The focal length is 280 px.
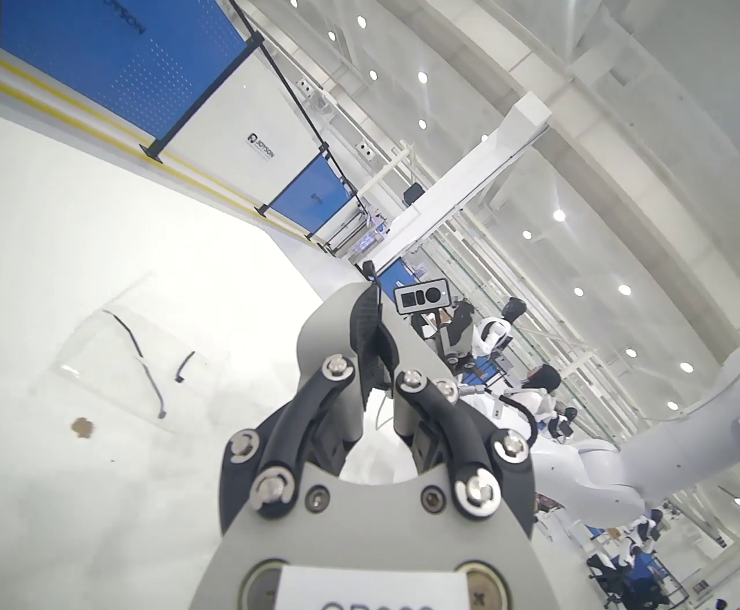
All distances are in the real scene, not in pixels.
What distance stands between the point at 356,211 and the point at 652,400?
6.346 metres

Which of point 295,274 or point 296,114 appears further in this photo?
point 296,114

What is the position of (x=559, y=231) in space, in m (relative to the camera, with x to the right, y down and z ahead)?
(2.935, -1.184, 4.344)

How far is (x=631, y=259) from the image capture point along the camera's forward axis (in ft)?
12.098

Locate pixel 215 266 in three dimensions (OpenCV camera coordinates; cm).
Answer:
(-24.6, -6.1, 42.0)

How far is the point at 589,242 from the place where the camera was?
4049 mm

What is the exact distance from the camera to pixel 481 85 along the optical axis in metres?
3.769

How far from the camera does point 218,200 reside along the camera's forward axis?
8.169 ft

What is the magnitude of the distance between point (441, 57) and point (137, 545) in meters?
5.415

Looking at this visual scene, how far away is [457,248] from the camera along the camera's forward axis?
5541 mm

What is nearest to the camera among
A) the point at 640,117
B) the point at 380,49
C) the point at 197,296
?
the point at 197,296

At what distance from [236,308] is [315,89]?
228.19 inches

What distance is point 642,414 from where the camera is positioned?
4.764 m

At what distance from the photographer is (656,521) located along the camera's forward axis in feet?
10.965

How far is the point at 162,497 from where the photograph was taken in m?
0.165

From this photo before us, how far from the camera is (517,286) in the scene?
5392 millimetres

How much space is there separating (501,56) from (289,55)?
12.428 ft

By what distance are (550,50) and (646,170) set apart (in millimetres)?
1754

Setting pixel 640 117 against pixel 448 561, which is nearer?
pixel 448 561

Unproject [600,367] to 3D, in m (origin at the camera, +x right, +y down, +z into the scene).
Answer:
(4.123, 1.142, 4.916)

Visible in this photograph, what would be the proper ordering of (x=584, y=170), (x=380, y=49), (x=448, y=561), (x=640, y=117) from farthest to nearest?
1. (x=380, y=49)
2. (x=584, y=170)
3. (x=640, y=117)
4. (x=448, y=561)

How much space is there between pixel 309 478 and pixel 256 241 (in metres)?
0.672
